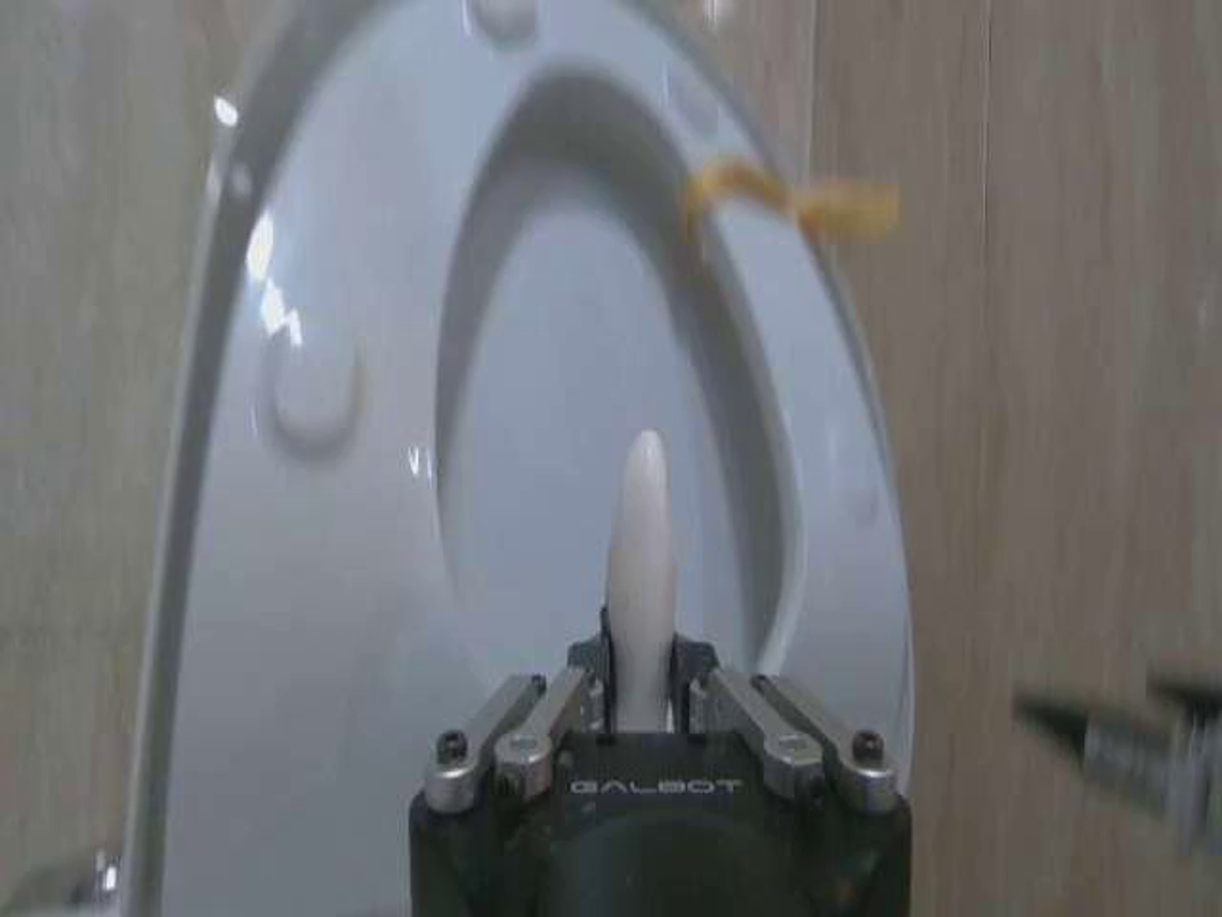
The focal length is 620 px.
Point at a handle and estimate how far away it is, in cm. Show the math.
Pixel: (640, 554)
Opposite edges: (606, 580), (674, 580)
Size in the image = 674 - 606 = 68 px
Actual size ≈ 2.1 cm
Depth = focal length × actual size / size in the image = 620 × 2.1 / 68 = 19.1 cm
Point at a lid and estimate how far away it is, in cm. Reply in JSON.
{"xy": [325, 574], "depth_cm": 21.8}
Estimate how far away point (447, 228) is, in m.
0.279
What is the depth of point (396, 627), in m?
0.225
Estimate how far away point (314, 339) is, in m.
0.233
